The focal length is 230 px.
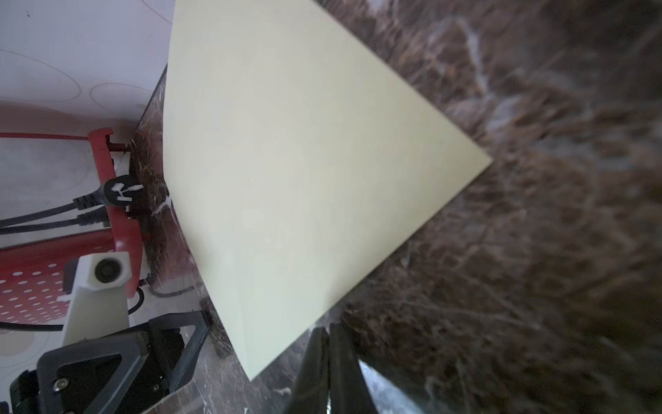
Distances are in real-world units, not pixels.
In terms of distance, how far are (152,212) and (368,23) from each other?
13.19 inches

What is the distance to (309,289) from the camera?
0.105 metres

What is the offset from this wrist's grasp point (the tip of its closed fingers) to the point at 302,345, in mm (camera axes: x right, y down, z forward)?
(-14, 14, 21)

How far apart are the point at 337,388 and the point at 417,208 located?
53 millimetres

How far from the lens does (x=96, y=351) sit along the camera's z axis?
0.153 meters

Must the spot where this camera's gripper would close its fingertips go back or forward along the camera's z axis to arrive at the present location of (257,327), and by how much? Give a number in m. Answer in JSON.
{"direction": "forward", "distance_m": 0.049}

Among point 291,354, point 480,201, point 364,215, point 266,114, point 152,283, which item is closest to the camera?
point 480,201

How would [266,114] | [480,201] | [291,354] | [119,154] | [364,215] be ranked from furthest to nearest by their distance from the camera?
[119,154], [291,354], [266,114], [364,215], [480,201]

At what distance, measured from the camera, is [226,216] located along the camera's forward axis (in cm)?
14.6

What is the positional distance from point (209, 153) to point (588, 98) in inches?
6.51

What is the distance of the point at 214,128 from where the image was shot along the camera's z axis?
0.462 ft

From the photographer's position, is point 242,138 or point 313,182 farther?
point 242,138

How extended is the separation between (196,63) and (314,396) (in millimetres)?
175

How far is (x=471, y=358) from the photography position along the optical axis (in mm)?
63

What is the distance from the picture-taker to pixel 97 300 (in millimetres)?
202

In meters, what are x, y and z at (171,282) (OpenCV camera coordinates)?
(-0.197, 0.089, 0.288)

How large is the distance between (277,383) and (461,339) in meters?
0.123

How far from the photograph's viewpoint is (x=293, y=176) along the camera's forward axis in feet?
0.323

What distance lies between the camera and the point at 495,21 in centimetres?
5.0

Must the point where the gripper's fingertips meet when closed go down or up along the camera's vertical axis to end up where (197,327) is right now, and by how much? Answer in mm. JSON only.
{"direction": "down", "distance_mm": 54}

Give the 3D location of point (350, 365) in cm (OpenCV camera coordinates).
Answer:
(0.7, 4.6, 7.1)

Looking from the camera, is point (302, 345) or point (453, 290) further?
point (302, 345)

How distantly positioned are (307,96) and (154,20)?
0.661 feet

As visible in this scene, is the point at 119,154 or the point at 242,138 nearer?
the point at 242,138

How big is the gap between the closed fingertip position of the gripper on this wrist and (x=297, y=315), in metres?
0.025

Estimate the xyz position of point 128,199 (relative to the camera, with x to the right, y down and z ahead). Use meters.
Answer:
(-0.236, -0.006, 0.271)

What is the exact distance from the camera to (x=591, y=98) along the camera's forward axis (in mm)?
42
